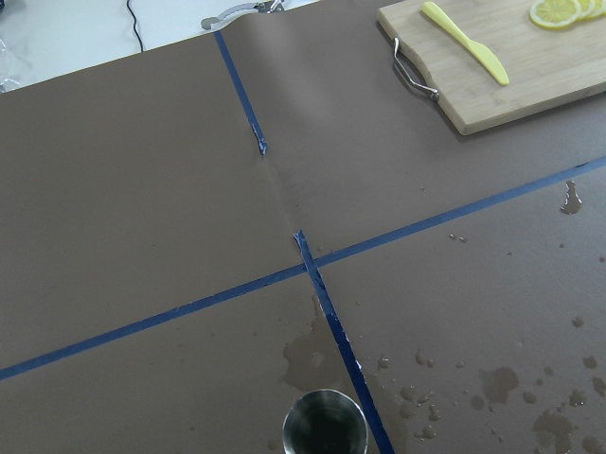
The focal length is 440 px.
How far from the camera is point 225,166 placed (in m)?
0.498

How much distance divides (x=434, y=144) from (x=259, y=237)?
0.220 meters

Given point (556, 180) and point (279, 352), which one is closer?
point (279, 352)

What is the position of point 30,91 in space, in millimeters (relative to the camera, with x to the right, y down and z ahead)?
(-371, -188, 596)

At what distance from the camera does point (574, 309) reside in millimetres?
382

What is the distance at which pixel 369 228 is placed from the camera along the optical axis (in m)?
0.442

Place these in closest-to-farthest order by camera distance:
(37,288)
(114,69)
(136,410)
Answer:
(136,410) < (37,288) < (114,69)

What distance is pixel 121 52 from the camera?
0.788 metres

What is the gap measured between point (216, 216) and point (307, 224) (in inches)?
3.84

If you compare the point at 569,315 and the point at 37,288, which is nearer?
the point at 569,315

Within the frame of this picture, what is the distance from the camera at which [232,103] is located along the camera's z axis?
0.550 meters

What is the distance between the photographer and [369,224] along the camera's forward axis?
17.49 inches

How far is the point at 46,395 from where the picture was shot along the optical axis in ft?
1.258

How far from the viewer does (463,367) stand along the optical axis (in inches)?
14.41

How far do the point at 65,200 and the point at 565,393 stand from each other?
0.523m

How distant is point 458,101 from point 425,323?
0.260m

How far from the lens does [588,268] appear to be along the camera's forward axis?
40.1 centimetres

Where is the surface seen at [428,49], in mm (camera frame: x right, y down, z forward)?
(155, -223, 545)

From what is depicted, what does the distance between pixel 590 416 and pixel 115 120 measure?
0.578 m

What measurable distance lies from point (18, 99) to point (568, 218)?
0.681 meters

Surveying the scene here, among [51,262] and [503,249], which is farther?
[51,262]

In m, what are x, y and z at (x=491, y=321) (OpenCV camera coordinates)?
(0.164, 0.080, 0.384)

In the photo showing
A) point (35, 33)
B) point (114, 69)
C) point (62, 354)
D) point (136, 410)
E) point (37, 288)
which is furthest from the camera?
point (35, 33)
